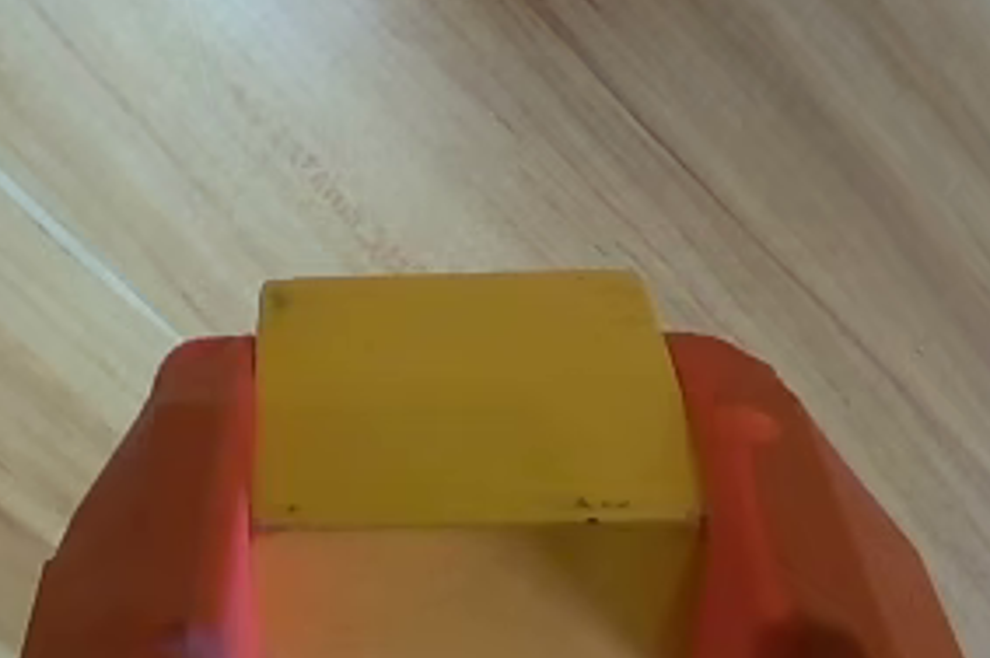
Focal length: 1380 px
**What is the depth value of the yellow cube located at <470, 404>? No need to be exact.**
13 cm.

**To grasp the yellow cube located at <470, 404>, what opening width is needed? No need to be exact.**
4 cm.

